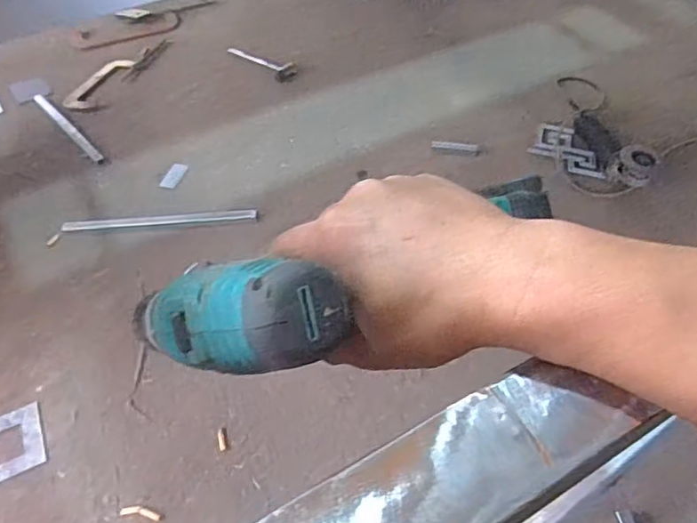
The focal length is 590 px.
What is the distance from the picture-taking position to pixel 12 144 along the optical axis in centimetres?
161.2

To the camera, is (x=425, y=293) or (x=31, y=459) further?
(x=31, y=459)

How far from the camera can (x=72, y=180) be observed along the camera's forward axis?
4.878ft

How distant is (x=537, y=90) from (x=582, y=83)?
0.412 feet

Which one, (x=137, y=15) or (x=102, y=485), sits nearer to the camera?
(x=102, y=485)

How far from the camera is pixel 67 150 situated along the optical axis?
5.113ft

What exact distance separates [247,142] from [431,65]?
0.64 meters

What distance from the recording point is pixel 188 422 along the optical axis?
1042mm

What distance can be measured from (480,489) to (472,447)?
16 mm

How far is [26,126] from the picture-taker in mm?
1665

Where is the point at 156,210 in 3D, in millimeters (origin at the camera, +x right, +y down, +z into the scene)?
(-444, -118, 1407)

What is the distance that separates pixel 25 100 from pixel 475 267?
1.87 meters

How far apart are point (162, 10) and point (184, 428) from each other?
5.228 ft

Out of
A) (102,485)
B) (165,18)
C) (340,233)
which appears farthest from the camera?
(165,18)

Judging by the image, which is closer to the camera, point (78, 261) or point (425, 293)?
point (425, 293)

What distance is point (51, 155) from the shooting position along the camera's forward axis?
1.55m

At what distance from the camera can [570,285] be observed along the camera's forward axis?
0.22 meters

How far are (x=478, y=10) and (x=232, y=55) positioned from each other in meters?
0.92

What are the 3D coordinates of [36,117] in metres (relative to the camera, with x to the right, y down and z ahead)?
(-0.851, -0.394, 1.689)

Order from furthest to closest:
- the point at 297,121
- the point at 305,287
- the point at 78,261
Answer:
1. the point at 297,121
2. the point at 78,261
3. the point at 305,287

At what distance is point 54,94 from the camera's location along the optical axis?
1.76 metres

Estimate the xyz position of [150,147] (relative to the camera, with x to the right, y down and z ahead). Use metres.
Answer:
(-0.502, -0.292, 1.552)

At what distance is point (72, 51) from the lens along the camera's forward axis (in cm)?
198.4
